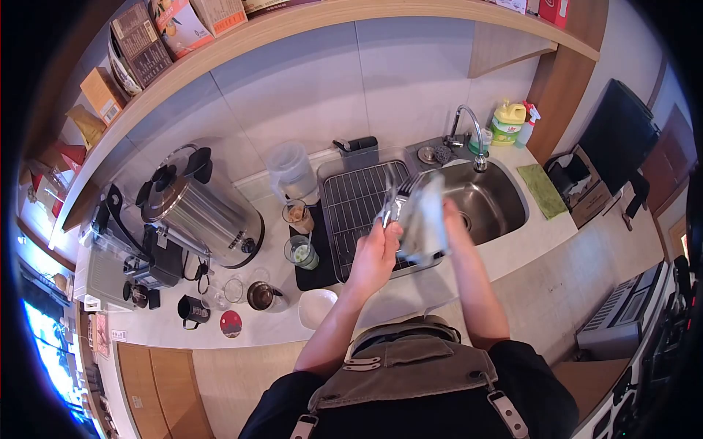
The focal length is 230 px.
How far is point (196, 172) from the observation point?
43.0 centimetres

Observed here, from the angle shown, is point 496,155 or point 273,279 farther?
point 496,155

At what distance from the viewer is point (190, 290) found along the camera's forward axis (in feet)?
2.216

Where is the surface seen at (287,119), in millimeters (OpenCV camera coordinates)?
(-229, -320, 630)

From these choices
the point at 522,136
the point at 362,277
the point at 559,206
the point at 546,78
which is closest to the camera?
the point at 362,277

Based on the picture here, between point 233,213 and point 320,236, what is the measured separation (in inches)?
11.64

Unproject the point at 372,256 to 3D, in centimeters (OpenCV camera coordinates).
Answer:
(1.9, 5.5, 34.4)

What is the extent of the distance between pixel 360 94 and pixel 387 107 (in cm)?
11.9

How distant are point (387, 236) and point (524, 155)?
0.913 meters

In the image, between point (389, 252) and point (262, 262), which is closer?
point (389, 252)

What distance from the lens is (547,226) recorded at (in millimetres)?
649

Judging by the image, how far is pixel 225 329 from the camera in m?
0.623

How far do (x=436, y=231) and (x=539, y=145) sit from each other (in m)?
1.263

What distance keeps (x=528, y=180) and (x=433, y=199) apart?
0.750m

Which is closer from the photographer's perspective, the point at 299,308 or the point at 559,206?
the point at 299,308

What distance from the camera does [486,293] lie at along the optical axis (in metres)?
0.354

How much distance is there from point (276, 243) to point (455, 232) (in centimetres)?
60.8

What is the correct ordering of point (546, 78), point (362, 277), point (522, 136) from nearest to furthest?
point (362, 277) < point (546, 78) < point (522, 136)

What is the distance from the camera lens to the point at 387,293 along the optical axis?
649 mm

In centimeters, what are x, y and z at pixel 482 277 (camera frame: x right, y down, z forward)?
(22.3, 10.3, 35.9)

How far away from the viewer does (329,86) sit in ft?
1.876

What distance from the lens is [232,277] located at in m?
0.725

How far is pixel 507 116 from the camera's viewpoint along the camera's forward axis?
69.7 cm
